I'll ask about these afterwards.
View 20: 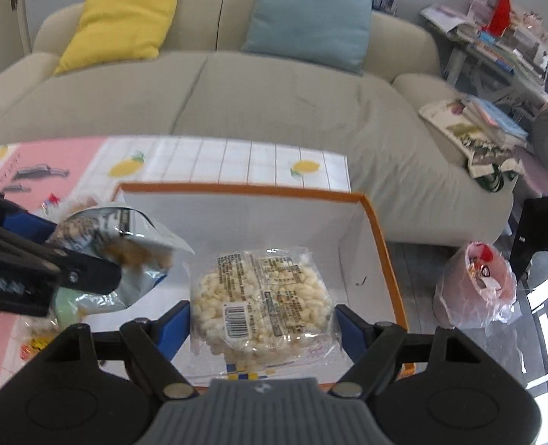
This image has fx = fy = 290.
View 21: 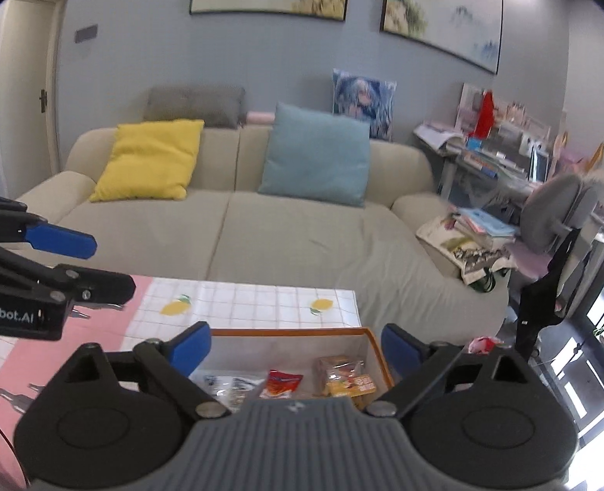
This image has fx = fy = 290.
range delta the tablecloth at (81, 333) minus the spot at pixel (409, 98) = -0.875 metres
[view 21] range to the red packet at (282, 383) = 0.444 metres
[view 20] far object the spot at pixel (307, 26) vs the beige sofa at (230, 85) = the spot at pixel (307, 26)
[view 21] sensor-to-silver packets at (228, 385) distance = 0.384 metres
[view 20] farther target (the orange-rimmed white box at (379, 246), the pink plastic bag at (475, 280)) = the pink plastic bag
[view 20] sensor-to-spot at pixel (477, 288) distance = 0.605 metres
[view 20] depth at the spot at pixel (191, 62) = 0.833 metres
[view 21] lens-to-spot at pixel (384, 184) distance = 1.326 metres
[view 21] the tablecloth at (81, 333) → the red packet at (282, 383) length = 0.435 metres
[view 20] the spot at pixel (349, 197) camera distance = 0.332 metres
